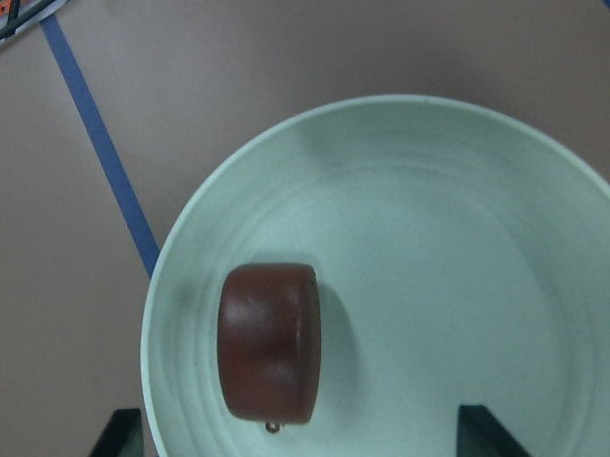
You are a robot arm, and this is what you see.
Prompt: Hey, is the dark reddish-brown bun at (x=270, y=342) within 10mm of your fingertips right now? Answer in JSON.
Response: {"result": false}

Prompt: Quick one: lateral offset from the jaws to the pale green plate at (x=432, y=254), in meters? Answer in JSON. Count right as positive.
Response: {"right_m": 0.062}

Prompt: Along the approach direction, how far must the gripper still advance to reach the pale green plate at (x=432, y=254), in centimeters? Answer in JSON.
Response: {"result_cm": 6.3}

